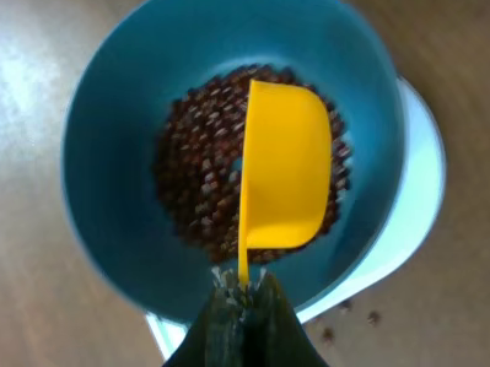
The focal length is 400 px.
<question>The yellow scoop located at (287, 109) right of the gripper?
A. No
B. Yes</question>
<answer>B. Yes</answer>
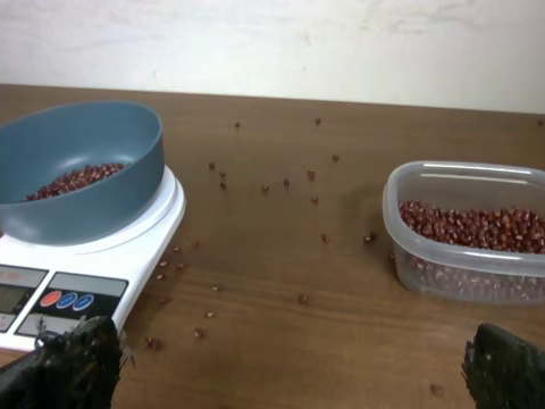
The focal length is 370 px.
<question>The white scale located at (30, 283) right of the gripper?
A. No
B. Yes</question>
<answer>A. No</answer>
